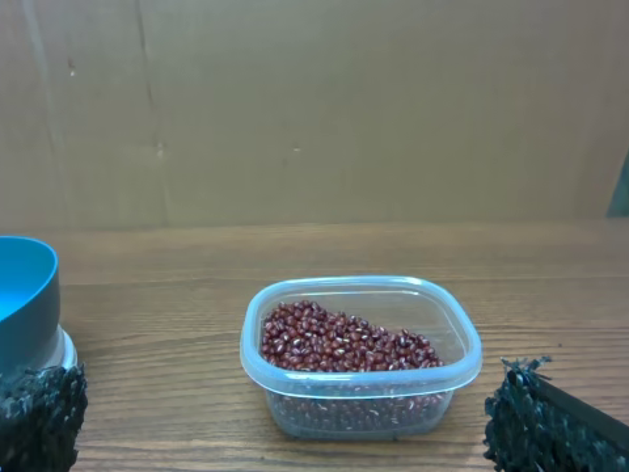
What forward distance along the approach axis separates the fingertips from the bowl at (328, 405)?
5.0 inches
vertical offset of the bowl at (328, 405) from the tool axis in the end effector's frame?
down: 5.4 inches
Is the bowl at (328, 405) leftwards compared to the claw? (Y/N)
N
